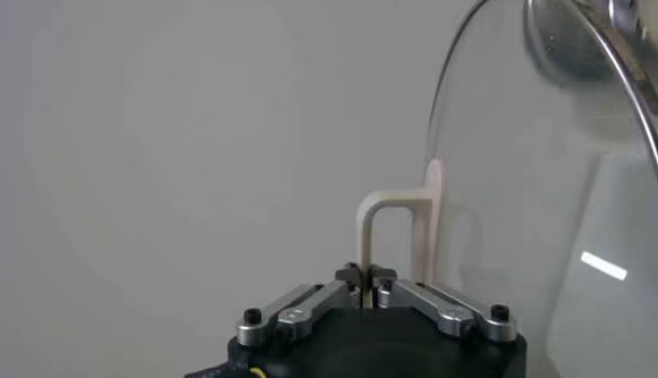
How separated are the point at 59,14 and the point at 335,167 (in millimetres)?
442

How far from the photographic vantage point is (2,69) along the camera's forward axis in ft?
1.84

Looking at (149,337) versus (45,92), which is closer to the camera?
(45,92)

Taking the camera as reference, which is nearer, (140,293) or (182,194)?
(182,194)

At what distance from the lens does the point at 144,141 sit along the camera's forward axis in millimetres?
571

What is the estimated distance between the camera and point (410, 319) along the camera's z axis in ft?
0.53

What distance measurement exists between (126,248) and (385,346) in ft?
2.01

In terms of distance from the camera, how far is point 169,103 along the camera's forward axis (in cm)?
55.1

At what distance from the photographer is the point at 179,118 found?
55.6 cm

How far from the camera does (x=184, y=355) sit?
0.69 m

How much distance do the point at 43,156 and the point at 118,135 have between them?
0.432 ft

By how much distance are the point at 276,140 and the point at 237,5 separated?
0.623 ft

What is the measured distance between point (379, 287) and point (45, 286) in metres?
0.71

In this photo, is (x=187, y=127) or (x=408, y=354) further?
(x=187, y=127)

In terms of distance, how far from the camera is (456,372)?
12.2 centimetres

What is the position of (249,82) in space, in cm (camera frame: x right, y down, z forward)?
(-11.4, -15.2, 53.5)

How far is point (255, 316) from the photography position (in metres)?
0.15

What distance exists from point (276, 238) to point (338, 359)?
0.49 metres

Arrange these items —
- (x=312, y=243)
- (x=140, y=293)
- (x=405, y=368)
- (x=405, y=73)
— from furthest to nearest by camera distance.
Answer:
1. (x=140, y=293)
2. (x=312, y=243)
3. (x=405, y=73)
4. (x=405, y=368)

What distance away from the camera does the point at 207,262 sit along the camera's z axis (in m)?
0.63

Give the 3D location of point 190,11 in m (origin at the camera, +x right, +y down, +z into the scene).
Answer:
(-0.190, -0.242, 0.513)

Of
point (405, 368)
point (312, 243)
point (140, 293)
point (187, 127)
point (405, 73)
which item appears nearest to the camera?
point (405, 368)

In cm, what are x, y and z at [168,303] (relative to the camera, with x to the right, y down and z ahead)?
(-27.8, 19.9, 65.9)
